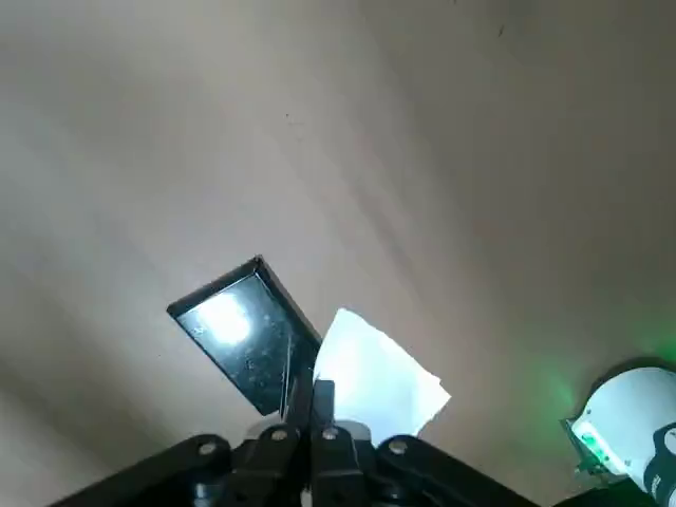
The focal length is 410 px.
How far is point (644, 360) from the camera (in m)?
0.598
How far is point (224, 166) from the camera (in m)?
0.430
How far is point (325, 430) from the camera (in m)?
0.110
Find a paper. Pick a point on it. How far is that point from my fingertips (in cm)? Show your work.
Where the fingertips would meet: pixel (317, 398), depth ≈ 15.6 cm
Paper: pixel (386, 393), depth ≈ 17.0 cm
Ahead = object depth − fingertip depth = 17.0 − 15.6 = 1.4 cm
Right of the fingertips ≈ 2.8 cm
Down from the fingertips ≈ 0.3 cm
Straight-line distance = √(ahead² + right² + down²) = √(1.4² + 2.8² + 0.3²) = 3.1 cm
